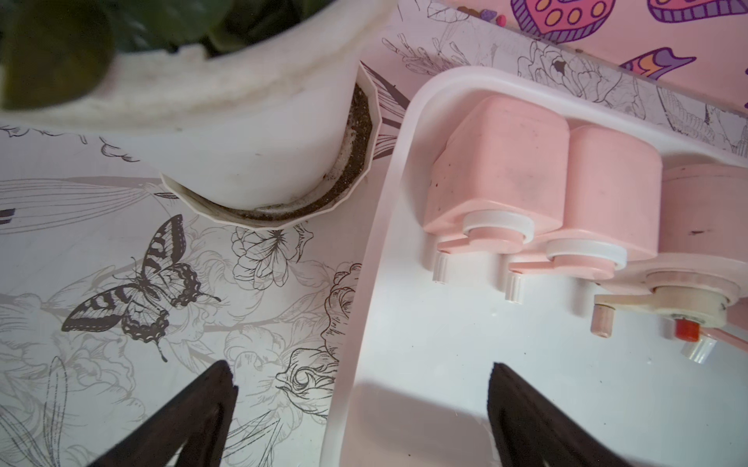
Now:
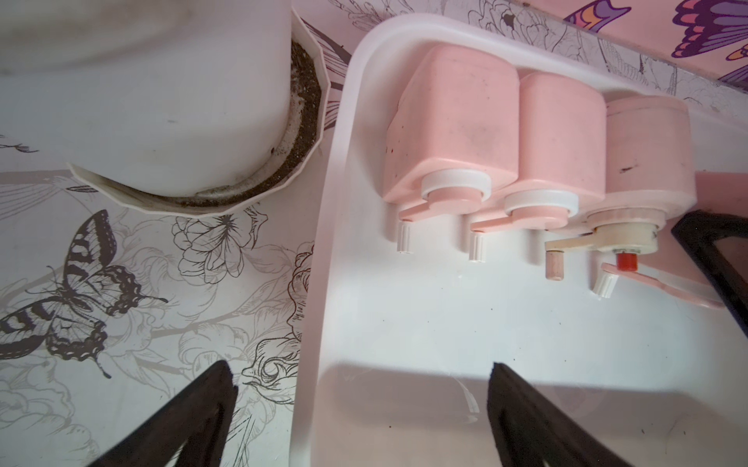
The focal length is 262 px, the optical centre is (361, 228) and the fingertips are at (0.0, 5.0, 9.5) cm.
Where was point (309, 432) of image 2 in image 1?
[338, 443]
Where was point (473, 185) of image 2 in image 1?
[516, 228]
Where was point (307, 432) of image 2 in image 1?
[337, 443]
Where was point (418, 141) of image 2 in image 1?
[465, 181]
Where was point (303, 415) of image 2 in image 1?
[336, 424]
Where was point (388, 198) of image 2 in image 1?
[428, 229]
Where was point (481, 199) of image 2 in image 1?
[523, 241]
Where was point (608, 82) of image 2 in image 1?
[677, 144]
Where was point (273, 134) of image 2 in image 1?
[327, 162]
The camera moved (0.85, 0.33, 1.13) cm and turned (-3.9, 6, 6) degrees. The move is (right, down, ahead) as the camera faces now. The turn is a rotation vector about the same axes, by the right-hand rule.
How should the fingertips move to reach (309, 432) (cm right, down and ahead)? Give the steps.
In image 1: (338, 443)
Lens distortion: small
Corrected for the turn = (338, 443) rotated by (3.9, -6, -6) degrees = (333, 419)
Shift in x = 333 - 309 = 24 px
Pixels from centre = 333 - 361 = -28 px
Depth = (focal length × move right - pixels from centre × move ahead) / shift = (262 × 0.85 - (-28) × 1.13) / 24 = (222.7 - (-31.64)) / 24 = 254.34 / 24 = 10.6 cm
Right of the camera ≈ -2.1 cm
Down from the camera ≈ 7.7 cm
From the fingertips = (right, down, depth) - fingertips = (-2.1, 7.7, 10.6) - (0.0, 5.0, 9.5) = (-2.1, 2.7, 1.1) cm
Between the fingers? no
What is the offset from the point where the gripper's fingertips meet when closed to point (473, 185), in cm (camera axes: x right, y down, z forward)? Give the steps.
In image 1: (516, 228)
Lens distortion: small, but non-square pixels can throw off triangulation
Depth ≈ 13.1 cm
Right of the camera = (x - centre x) × depth / focal length = (473 - 361) × 13.1 / 262 = 5.6 cm
Down from the camera = (y - centre y) × depth / focal length = (185 - 228) × 13.1 / 262 = -2.1 cm
From the fingertips = (right, down, depth) - fingertips = (5.6, -2.1, 13.1) - (0.0, 5.0, 9.5) = (5.6, -7.1, 3.6) cm
Between the fingers? no
